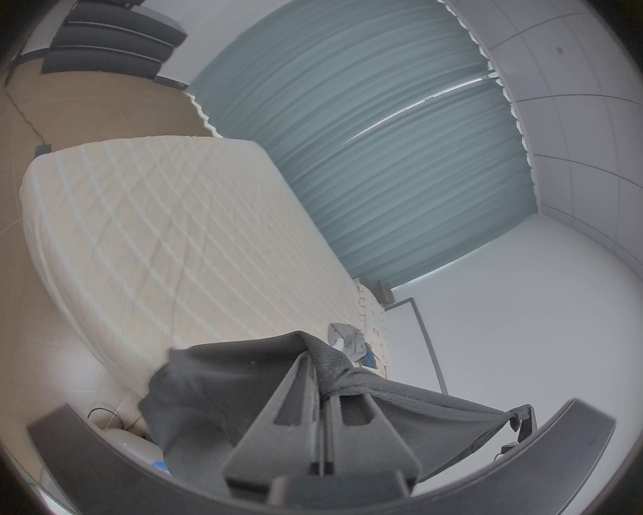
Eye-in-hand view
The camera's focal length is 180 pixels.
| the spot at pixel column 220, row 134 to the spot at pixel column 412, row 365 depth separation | 1 foot. |
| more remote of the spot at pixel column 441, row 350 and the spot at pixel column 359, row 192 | The spot at pixel column 359, row 192. |
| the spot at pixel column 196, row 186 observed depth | 2 feet. |
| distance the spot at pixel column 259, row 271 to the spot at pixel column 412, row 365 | 4 feet. |
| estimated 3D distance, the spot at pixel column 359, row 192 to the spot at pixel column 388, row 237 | 2 feet. |
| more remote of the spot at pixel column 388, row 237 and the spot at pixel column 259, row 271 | The spot at pixel column 388, row 237. |
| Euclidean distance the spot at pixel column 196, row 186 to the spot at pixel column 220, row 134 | 5 feet. |
